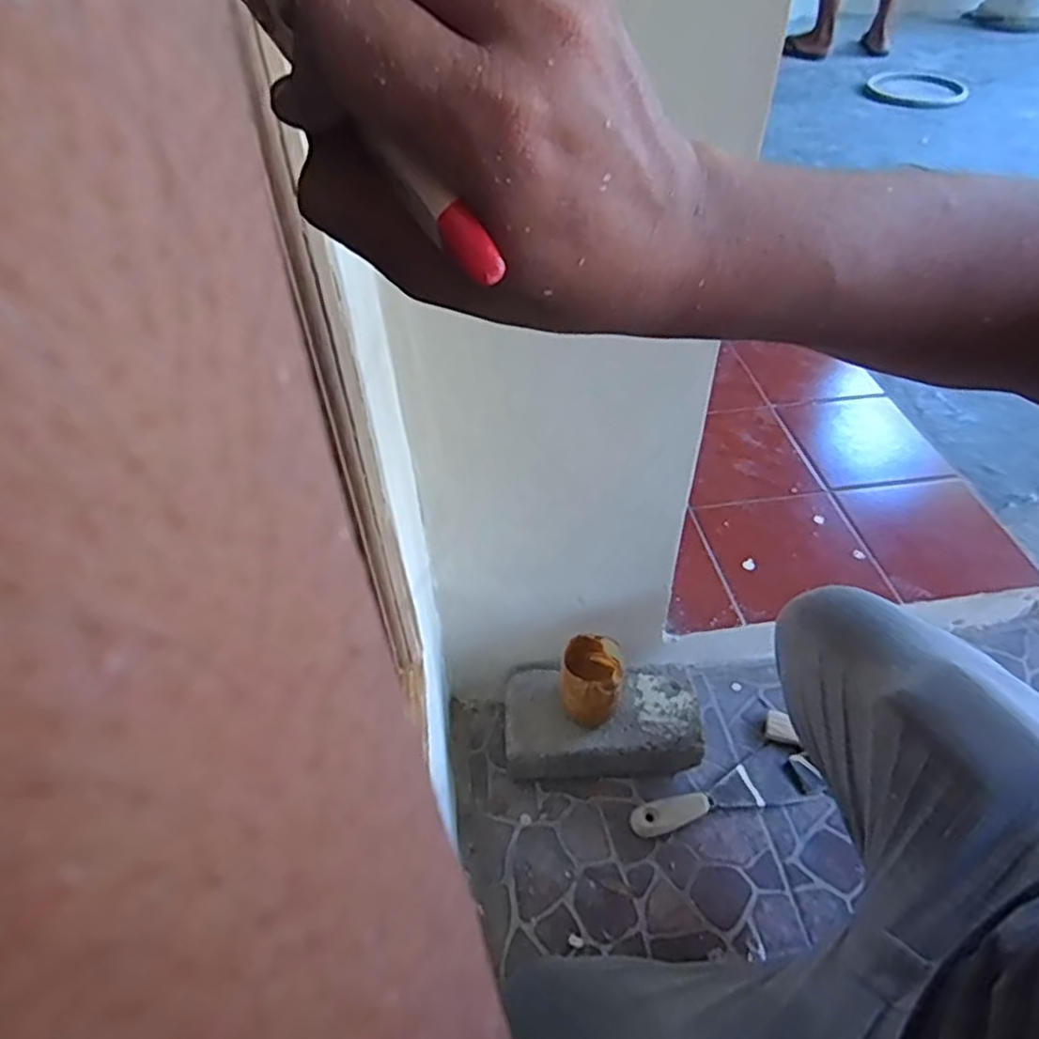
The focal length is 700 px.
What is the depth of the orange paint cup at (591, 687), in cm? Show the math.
Edge pixels: (590, 634), (590, 729)
Real size parallel to the image plane ≈ 9.8 cm
Size in pixels = 729 - 634 = 95 px
Distance = focal length × real size / size in pixels = 700 × 9.8 / 95 = 72.2 cm
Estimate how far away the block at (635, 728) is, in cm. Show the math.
Edge pixels: (503, 725), (702, 719)
Real size parallel to the image plane ≈ 21.7 cm
Size in pixels = √((702 - 503)² + (725 - 719)²) = 199 px
Distance = focal length × real size / size in pixels = 700 × 21.7 / 199 = 76.3 cm
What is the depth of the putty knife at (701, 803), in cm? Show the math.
Edge pixels: (634, 834), (753, 785)
Real size parallel to the image plane ≈ 13.3 cm
Size in pixels = √((753 - 634)² + (834 - 785)²) = 129 px
Distance = focal length × real size / size in pixels = 700 × 13.3 / 129 = 72.2 cm
